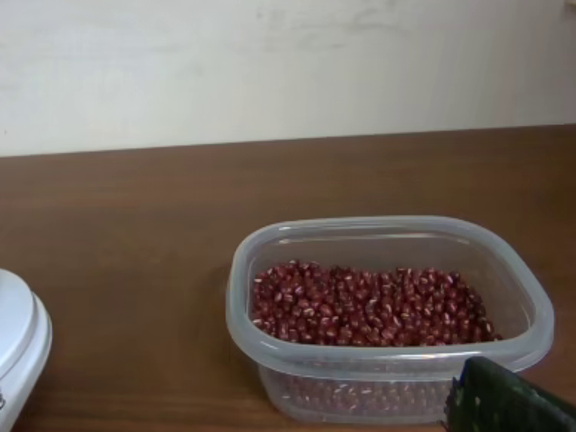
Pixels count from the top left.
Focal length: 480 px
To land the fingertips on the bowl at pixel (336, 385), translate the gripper 2.1 inches right, 4.4 inches down and 4.3 inches forward.
